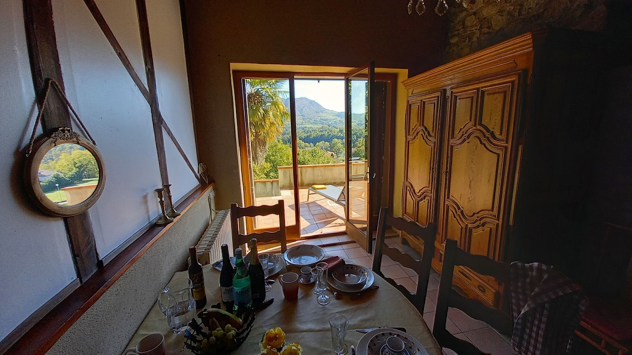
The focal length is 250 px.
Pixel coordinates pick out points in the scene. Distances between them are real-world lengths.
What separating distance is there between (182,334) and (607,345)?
2.09m

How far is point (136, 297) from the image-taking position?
1.12 m

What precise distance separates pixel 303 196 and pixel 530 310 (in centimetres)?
422

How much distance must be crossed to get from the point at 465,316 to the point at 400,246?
1.24 metres

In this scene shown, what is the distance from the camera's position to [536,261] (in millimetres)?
1752

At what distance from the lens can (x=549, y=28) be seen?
1.43m

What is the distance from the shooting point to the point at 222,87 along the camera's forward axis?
8.57ft

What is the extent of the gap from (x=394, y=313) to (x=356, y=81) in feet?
8.27

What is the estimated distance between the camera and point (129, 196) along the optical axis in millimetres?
1233

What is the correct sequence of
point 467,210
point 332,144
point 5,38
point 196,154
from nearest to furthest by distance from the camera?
point 5,38 < point 467,210 < point 196,154 < point 332,144

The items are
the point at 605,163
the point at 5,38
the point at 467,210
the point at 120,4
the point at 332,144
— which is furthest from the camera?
the point at 332,144

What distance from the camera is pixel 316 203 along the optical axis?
15.6 ft

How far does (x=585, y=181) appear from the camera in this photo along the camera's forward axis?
166 centimetres

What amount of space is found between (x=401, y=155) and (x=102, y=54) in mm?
3097

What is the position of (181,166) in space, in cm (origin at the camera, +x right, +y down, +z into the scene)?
(-110, -9, 204)

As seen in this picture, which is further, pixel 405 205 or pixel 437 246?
pixel 405 205

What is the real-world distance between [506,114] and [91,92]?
2283 mm

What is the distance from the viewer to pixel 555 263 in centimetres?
176

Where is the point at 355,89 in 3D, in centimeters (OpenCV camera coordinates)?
(47, -105, 297)

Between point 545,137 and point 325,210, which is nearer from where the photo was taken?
point 545,137

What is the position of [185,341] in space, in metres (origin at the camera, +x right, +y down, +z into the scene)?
(-0.46, 0.58, 0.88)

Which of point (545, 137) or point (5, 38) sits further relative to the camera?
point (545, 137)

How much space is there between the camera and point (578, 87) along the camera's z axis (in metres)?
1.54
